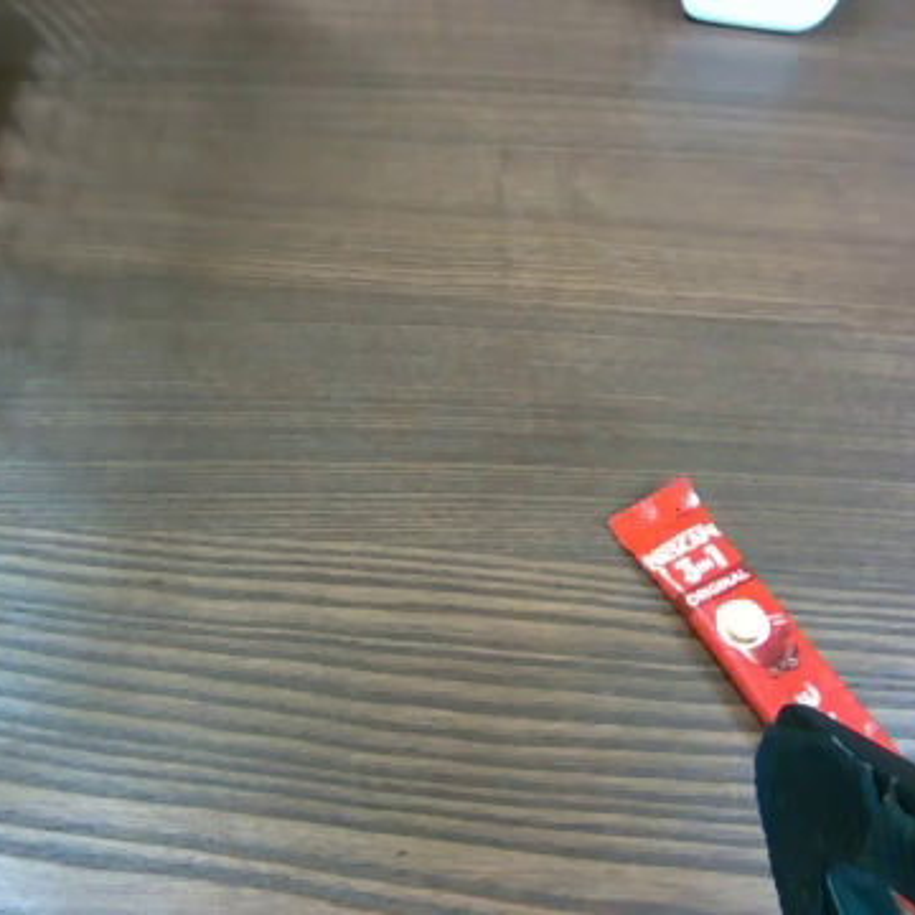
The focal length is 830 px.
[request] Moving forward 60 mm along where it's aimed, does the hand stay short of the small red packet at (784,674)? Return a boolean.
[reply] true
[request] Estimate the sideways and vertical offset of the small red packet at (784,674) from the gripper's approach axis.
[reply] right: 137 mm and down: 104 mm
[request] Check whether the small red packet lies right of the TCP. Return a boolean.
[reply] true
